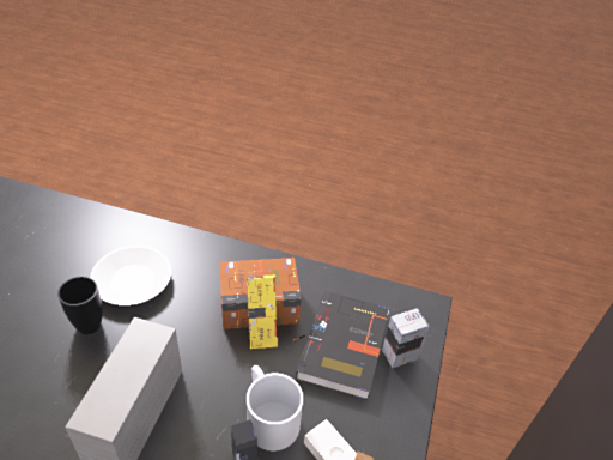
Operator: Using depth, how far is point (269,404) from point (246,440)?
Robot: 5.0 in
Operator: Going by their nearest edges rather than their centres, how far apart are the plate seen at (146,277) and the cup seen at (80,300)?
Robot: 0.6 in
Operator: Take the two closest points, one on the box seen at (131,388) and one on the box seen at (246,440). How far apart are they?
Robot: 4.9 in
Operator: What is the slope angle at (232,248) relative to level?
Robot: 0 deg
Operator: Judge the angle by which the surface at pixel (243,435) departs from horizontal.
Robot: 1 deg
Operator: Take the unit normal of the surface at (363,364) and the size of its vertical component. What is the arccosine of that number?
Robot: 0 deg
